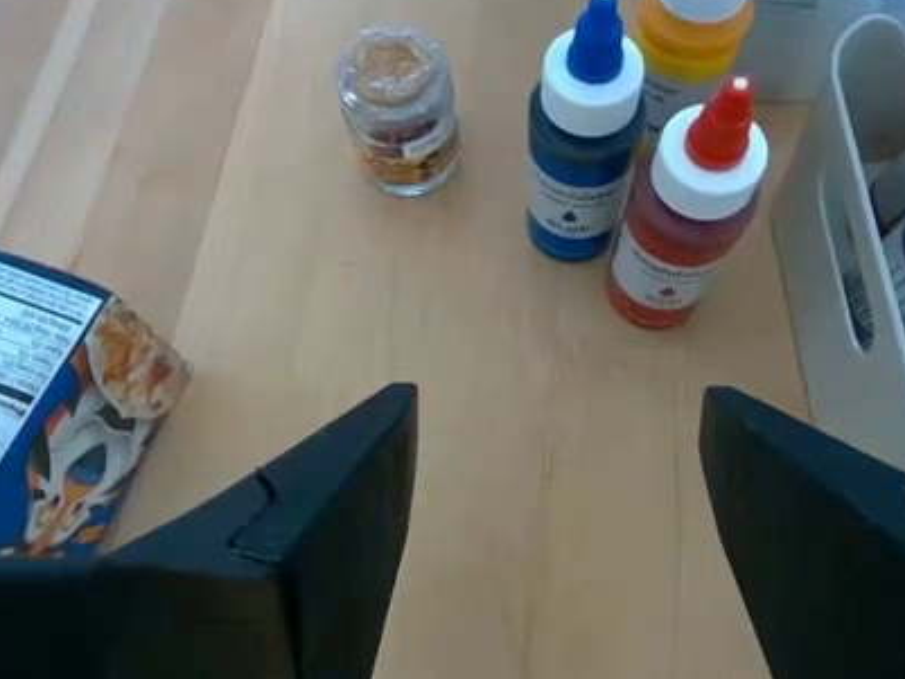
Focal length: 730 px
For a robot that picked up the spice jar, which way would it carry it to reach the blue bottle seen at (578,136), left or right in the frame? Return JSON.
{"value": "right"}
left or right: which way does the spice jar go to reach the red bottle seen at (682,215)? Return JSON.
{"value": "right"}
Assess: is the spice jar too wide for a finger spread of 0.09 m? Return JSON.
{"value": false}
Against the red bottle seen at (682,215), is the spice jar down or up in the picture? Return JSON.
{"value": "up"}
